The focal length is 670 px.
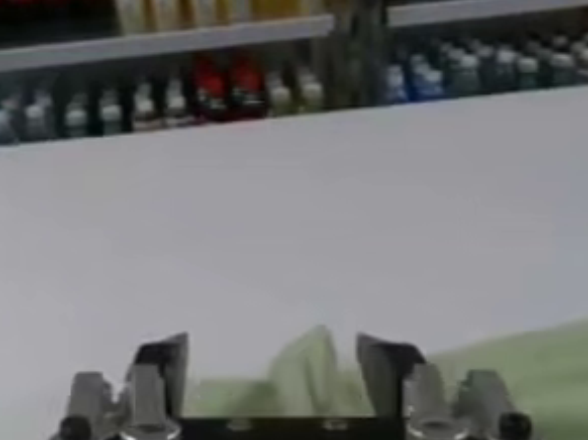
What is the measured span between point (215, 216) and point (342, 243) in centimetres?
8.8

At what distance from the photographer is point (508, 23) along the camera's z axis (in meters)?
1.70

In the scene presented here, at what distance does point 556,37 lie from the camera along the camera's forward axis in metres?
1.63

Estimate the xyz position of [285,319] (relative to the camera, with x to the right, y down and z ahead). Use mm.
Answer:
(-5, 50, 337)

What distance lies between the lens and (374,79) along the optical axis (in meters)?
1.33

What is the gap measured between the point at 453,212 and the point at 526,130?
0.522ft

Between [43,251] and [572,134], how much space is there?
0.40 meters

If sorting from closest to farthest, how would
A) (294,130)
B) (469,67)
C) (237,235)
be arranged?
1. (237,235)
2. (294,130)
3. (469,67)

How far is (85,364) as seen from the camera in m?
0.31

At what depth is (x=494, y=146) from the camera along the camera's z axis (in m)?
0.52

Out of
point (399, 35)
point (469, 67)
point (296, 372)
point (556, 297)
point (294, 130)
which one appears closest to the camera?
point (296, 372)

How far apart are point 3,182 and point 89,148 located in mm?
81

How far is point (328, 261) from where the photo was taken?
384 millimetres

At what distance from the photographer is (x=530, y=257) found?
1.250 ft

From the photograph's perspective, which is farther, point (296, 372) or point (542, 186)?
point (542, 186)

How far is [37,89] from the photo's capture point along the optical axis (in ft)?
4.75

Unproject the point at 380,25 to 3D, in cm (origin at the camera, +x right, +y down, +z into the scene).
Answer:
(16.4, -37.3, 128.0)

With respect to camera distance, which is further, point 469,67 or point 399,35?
point 399,35

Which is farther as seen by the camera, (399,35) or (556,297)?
(399,35)

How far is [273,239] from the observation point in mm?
406

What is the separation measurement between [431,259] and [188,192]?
0.18 metres

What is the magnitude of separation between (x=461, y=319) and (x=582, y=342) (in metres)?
0.05

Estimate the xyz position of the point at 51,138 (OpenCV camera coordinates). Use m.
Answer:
(-0.516, -0.174, 1.371)
